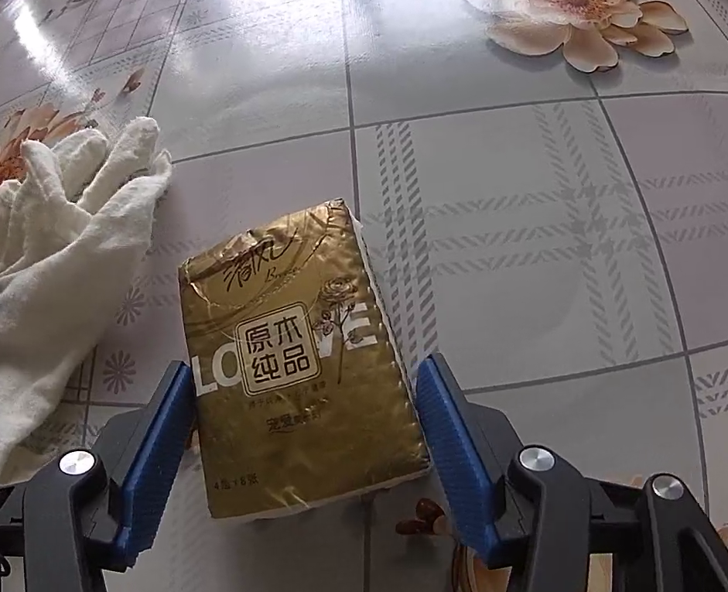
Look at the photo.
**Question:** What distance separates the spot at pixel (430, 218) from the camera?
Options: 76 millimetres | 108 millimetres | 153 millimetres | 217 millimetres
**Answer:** 153 millimetres

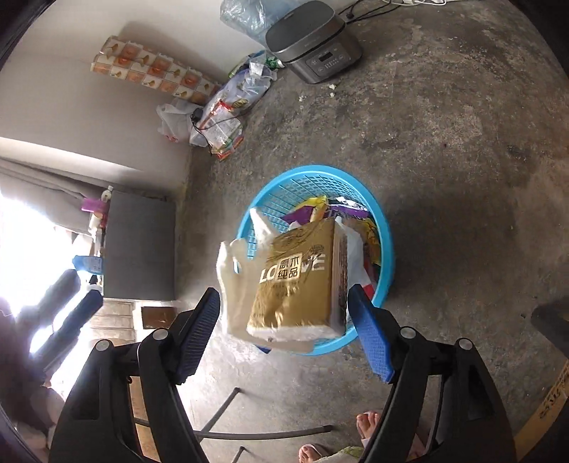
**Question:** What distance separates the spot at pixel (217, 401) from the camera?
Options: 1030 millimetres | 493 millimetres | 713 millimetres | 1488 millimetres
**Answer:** 713 millimetres

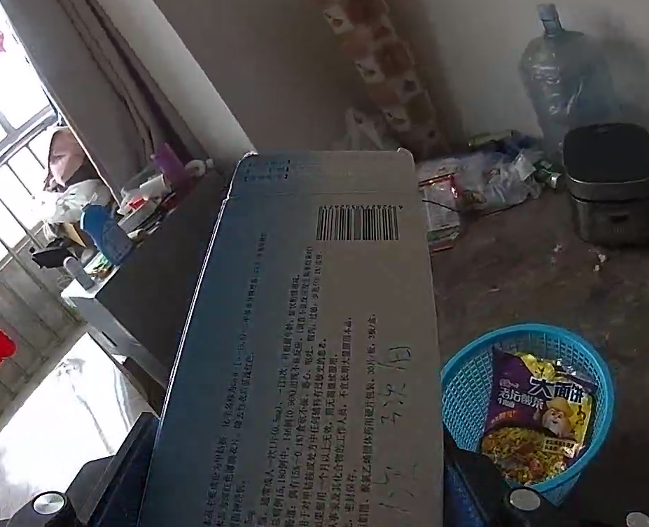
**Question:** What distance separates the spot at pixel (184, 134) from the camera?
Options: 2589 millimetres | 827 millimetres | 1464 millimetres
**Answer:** 1464 millimetres

